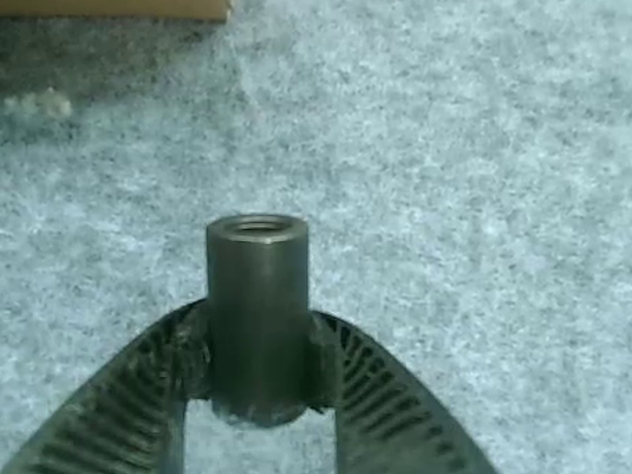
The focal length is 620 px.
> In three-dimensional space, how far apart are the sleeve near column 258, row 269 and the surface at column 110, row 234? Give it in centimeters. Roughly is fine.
About 7 cm
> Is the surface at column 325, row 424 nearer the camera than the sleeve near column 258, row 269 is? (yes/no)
No
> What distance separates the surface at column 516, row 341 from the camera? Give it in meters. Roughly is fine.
About 0.16 m
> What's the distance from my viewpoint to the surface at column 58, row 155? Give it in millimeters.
About 164 mm
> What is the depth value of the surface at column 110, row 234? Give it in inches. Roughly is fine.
About 6 in
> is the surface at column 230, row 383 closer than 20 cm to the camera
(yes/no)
Yes
